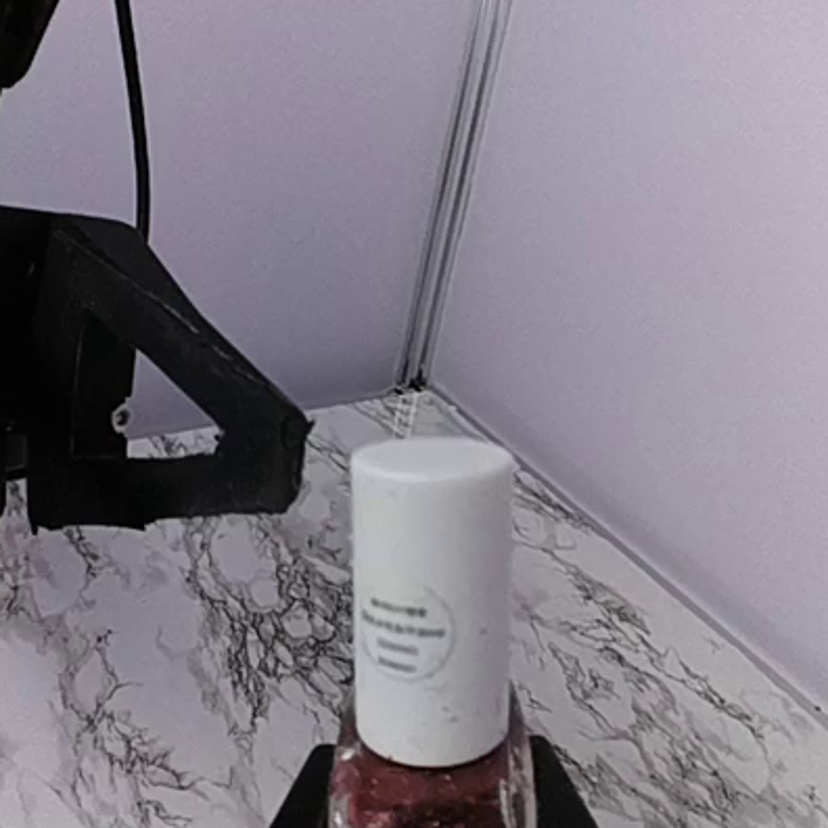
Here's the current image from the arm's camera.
Looking at the picture, what's the actual width of the white cap?
15mm
